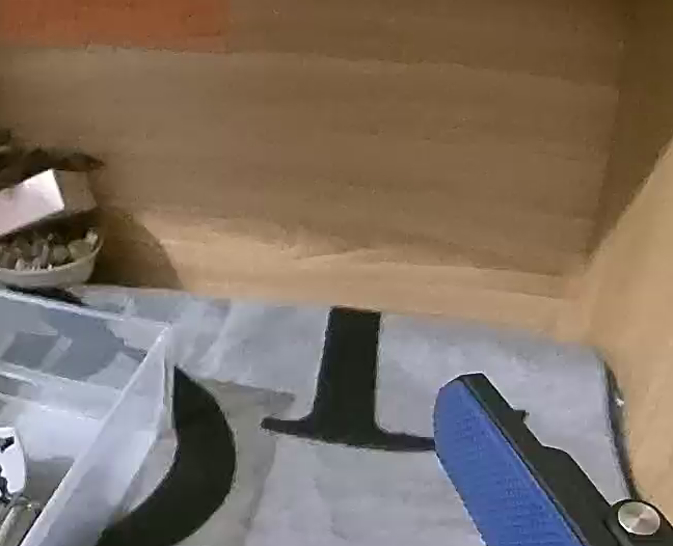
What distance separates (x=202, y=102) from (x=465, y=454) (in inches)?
17.39

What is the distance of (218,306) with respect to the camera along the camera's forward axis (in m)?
0.51

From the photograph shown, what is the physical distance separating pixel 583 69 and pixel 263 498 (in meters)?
0.38

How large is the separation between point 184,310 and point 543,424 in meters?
0.29

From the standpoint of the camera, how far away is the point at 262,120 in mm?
501

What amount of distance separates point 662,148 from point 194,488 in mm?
365

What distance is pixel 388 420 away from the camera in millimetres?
421

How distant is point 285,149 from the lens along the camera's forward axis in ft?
1.67

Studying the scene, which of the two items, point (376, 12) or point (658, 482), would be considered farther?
point (376, 12)

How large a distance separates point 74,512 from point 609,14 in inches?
19.10

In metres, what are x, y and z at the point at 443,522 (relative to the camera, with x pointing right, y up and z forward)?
(0.068, -0.141, 0.345)

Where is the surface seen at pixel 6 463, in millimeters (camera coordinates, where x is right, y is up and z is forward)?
(-163, -103, 288)

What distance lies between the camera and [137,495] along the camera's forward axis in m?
0.33

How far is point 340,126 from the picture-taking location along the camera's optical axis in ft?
1.64

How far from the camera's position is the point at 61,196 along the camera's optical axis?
464 millimetres

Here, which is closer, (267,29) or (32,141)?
(267,29)

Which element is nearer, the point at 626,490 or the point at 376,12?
the point at 626,490

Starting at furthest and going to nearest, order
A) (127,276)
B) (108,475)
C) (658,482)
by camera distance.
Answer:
(127,276) → (658,482) → (108,475)

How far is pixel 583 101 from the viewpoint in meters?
0.47

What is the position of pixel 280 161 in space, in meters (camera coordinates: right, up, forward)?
(-0.044, 0.090, 0.515)

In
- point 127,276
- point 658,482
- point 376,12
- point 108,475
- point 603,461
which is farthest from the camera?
point 127,276

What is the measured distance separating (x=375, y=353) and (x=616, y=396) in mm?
183

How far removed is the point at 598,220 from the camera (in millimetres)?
507
